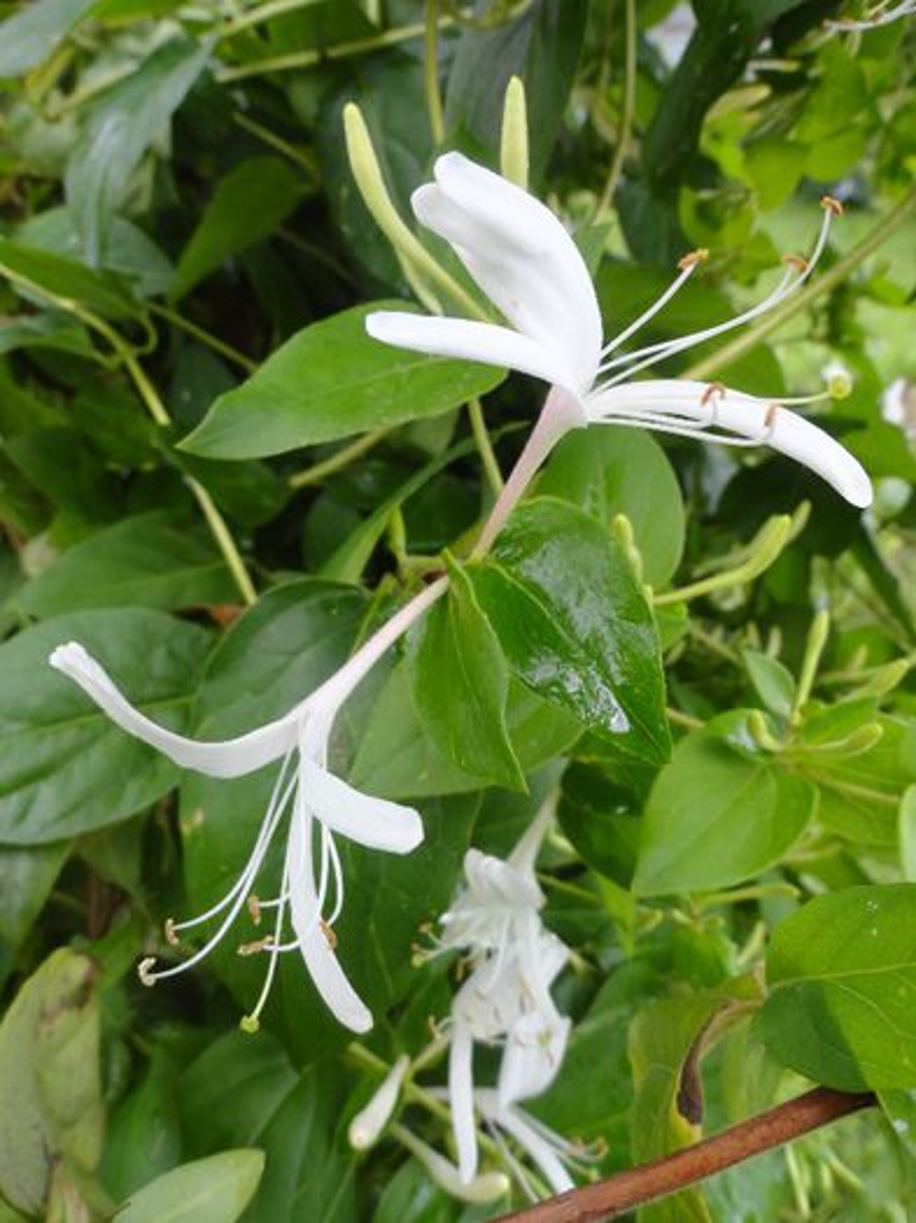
wondering how long the curved white petal near [742, 425] is
No need to be exact. Reply in plain English.
Answer:
Taking its longest dimension, the curved white petal near [742, 425] measures about 2 centimeters.
I'm wondering how far the curved white petal near [742, 425] is from the green leaf near [334, 390]. No need to be exact. Reply in plain English.
Answer:
The distance separating the green leaf near [334, 390] and the curved white petal near [742, 425] is roughly 4 centimeters.
What's the depth to the curved white petal near [742, 425]? No need to be exact. Reply in plain English.
Answer:
The photo places the curved white petal near [742, 425] at a depth of 15 centimeters.
